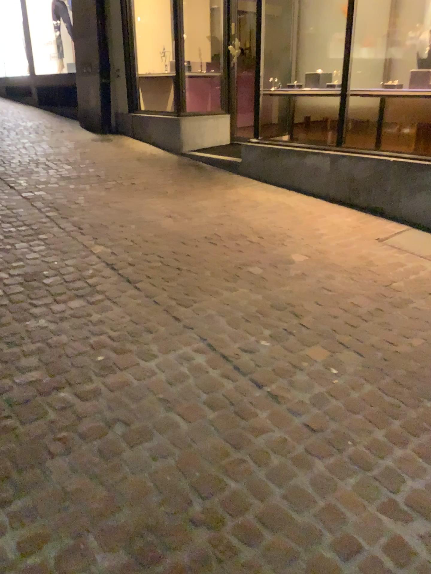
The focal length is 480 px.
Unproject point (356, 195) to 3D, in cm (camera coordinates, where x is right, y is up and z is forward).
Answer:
(129, 78, 436)

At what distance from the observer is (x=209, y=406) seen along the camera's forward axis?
1.93m

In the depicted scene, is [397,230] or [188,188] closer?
[397,230]

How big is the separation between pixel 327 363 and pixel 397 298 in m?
0.86

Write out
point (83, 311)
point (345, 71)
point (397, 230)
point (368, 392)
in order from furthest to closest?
point (345, 71) > point (397, 230) > point (83, 311) > point (368, 392)

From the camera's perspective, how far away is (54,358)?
6.97 ft

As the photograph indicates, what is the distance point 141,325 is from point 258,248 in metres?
1.27

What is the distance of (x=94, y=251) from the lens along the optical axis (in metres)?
3.25

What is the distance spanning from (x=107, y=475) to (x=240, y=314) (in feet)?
3.96

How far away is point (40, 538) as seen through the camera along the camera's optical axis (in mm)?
1369

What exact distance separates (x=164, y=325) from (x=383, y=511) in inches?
52.1

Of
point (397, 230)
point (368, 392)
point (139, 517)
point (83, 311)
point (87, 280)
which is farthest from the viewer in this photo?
point (397, 230)

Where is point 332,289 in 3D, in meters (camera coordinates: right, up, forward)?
(0.71, -0.05, 2.88)

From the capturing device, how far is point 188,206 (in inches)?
166

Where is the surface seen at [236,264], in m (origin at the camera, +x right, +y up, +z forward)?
(0.14, 0.11, 3.15)

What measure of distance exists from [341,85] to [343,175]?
80 cm

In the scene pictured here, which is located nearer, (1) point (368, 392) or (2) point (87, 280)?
(1) point (368, 392)

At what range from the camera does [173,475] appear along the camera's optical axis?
1600 mm

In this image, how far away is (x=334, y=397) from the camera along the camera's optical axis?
2016 millimetres

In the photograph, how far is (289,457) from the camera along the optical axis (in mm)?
1708

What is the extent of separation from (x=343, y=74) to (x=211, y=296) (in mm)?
2715

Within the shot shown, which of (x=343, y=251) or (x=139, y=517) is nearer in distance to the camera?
(x=139, y=517)

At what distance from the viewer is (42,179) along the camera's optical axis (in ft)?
15.4
